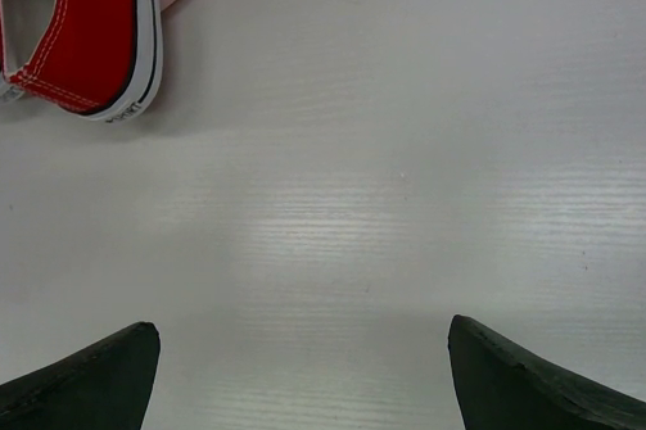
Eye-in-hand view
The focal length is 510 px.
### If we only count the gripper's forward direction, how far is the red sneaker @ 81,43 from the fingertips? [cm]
16.0 centimetres

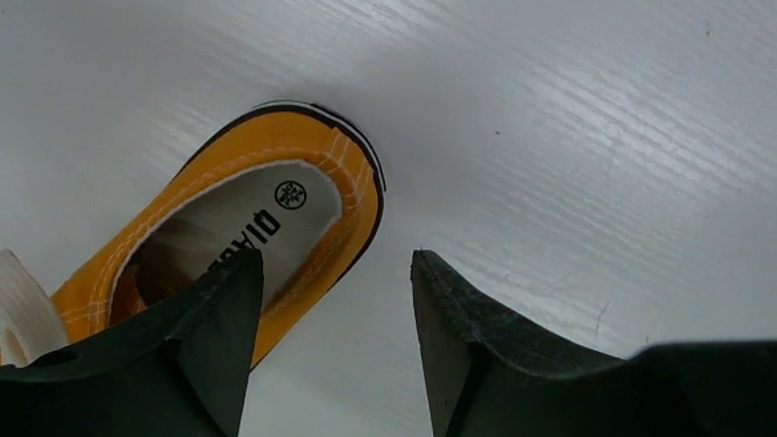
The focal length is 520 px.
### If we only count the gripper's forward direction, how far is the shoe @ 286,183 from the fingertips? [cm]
2.5 centimetres

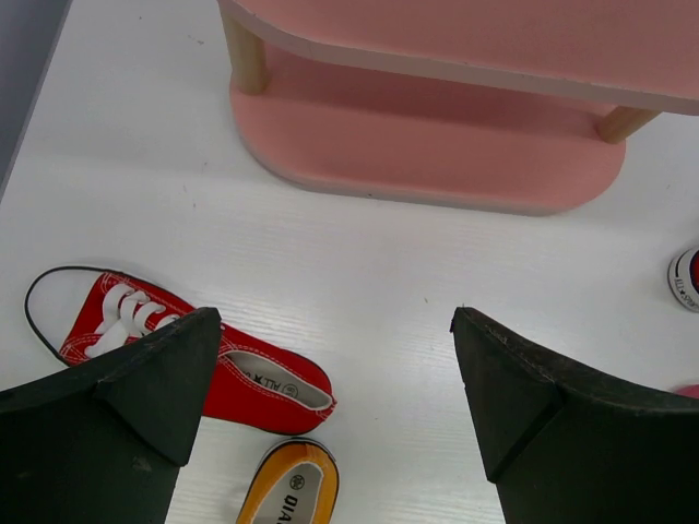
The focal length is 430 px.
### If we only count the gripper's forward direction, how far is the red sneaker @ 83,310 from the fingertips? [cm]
9.7 centimetres

